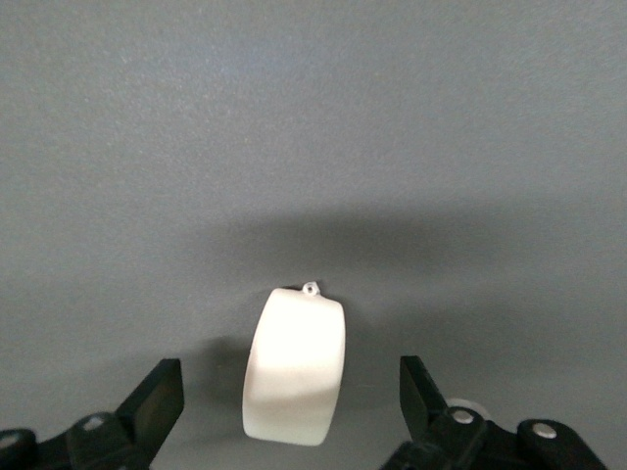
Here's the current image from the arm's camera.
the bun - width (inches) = 1.5
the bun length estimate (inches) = 2.6
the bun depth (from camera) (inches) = 5.7
